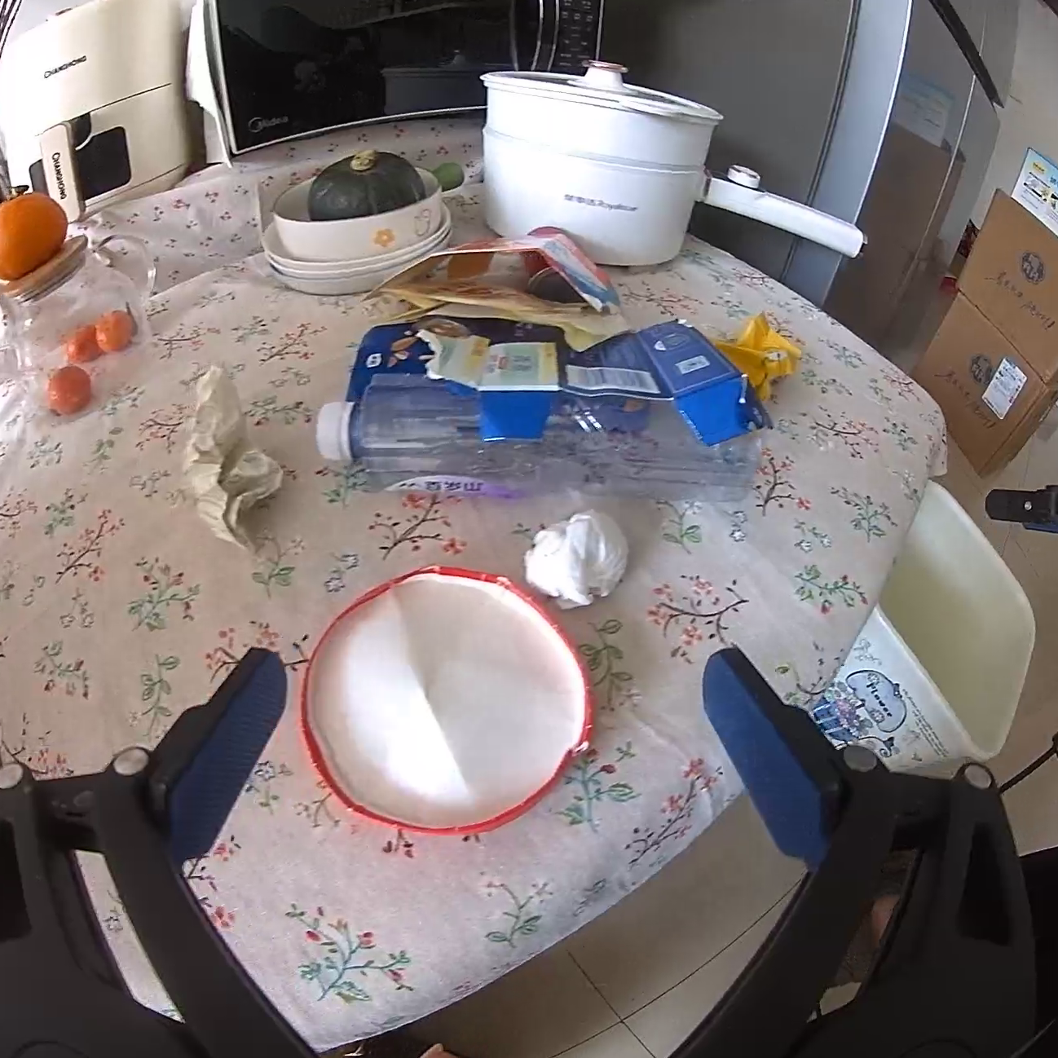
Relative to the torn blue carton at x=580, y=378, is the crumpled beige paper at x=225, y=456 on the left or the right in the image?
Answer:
left
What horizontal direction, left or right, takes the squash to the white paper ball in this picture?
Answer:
right
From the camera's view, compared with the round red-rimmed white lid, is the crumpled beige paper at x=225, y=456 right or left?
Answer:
left
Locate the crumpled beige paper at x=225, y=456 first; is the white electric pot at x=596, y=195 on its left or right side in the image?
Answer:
right
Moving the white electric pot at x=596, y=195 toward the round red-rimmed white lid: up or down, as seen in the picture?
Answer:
down
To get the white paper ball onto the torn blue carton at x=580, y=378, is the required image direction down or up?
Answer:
up
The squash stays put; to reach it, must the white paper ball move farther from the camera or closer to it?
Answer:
farther
